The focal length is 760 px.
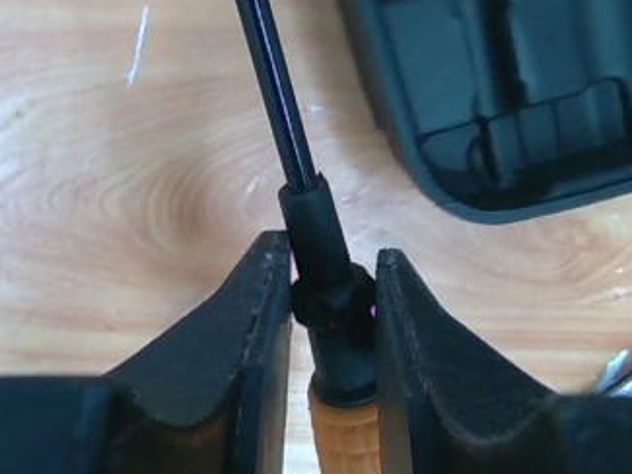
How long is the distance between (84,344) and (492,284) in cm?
13.0

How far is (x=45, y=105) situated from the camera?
8.19 inches

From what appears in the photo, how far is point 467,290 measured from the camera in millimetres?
252

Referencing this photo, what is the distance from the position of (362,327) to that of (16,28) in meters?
0.130

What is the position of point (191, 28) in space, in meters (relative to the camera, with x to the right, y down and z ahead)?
(-0.035, -0.060, 0.213)

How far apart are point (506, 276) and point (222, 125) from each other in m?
0.107

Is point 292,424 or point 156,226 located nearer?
point 156,226

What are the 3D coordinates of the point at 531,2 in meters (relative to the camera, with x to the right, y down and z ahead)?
(0.062, -0.067, 0.211)

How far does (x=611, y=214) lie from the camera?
26.1 centimetres

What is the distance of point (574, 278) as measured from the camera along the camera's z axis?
0.262 m

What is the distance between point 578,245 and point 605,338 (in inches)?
1.45

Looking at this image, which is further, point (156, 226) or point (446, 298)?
point (446, 298)

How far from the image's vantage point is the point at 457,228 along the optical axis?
9.73 inches

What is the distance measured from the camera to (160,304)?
8.95 inches

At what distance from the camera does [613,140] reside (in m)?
0.247

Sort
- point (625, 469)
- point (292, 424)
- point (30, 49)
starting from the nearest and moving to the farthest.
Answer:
point (625, 469), point (30, 49), point (292, 424)

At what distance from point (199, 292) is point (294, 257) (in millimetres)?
95

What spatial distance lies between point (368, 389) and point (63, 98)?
0.399 feet

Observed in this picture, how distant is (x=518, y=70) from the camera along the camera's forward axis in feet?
0.703

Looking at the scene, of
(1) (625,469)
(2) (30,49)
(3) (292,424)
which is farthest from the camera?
(3) (292,424)

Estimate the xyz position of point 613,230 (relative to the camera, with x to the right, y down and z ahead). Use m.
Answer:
(0.104, -0.003, 0.262)

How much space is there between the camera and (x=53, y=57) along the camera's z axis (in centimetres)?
20.6

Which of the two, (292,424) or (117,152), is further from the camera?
(292,424)
